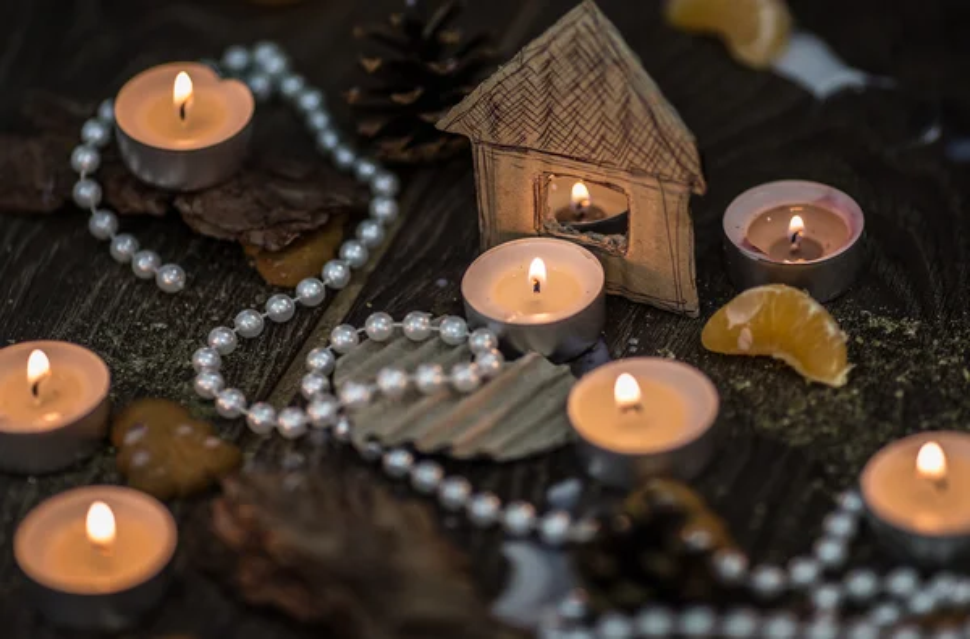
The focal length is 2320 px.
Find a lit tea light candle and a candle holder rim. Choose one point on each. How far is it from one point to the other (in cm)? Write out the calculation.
Lit tea light candle: pixel (644, 419), depth ≈ 59.3 cm
Candle holder rim: pixel (97, 495), depth ≈ 58.2 cm
Offset across the image ≈ 13.9 cm
Depth offset = 59.3 - 58.2 = 1.1 cm
Total distance = sqrt(offset across the image^2 + depth offset^2) = sqrt(13.9^2 + 1.1^2) = 13.9 cm
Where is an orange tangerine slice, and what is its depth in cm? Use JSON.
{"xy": [781, 332], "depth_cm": 61.4}
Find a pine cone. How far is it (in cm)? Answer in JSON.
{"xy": [653, 549], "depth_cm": 55.0}
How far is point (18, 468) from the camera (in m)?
0.600
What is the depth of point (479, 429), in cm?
59.7
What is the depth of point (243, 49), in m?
0.746
